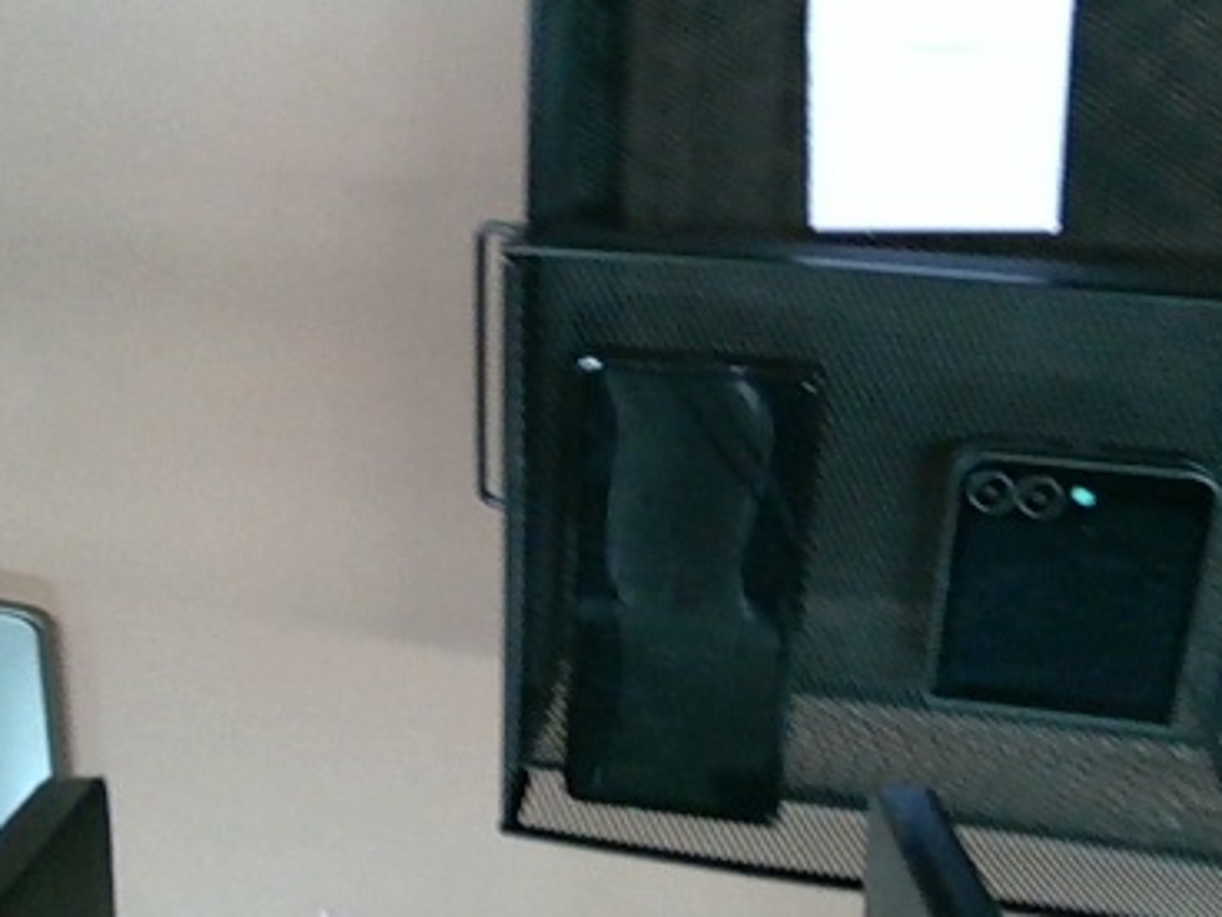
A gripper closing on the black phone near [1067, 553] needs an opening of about 7.1 cm.
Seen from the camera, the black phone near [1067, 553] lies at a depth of 37.4 cm.
